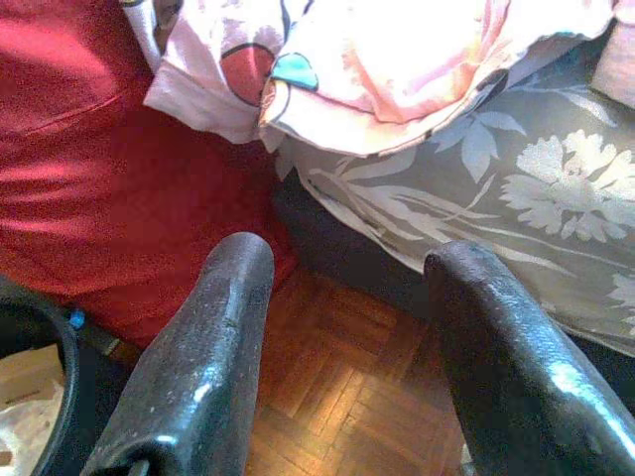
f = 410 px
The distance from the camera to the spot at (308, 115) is 36.0 centimetres.
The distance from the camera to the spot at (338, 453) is 59.5 centimetres.
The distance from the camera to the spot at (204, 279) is 7.8 centimetres.
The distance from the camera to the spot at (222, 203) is 60.0 centimetres.
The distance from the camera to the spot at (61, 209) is 44.0 centimetres.
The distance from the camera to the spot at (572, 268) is 36.6 centimetres.
